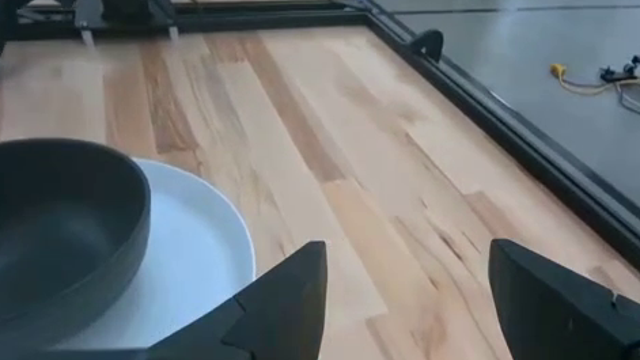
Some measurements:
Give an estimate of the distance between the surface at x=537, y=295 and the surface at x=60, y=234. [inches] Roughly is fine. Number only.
13
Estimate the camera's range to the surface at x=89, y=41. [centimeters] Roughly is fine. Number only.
61
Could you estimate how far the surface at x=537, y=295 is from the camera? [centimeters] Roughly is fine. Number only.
8
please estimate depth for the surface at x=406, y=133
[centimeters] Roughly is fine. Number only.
50
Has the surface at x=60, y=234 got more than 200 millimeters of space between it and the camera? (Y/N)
Y.
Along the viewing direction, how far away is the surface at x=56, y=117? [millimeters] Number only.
481
